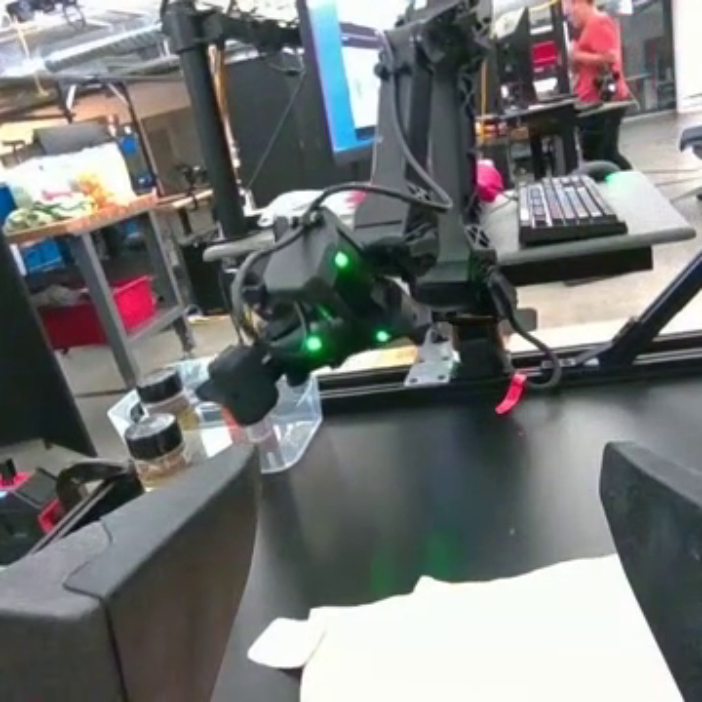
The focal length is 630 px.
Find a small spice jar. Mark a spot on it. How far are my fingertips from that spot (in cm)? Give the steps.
Where the fingertips would meet: pixel (434, 467), depth: about 11.0 cm
Small spice jar: pixel (156, 435), depth: about 51.6 cm
Ahead = object depth - fingertip depth = 51.6 - 11.0 = 40.6 cm
Right of the fingertips: about -18.9 cm
Down from the fingertips: about 4.6 cm
Straight-line distance = sqrt(ahead^2 + right^2 + down^2) = sqrt(40.6^2 + (-18.9)^2 + 4.6^2) = 45.0 cm
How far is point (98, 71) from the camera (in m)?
5.06
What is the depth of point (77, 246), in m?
2.81
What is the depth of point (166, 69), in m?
4.96
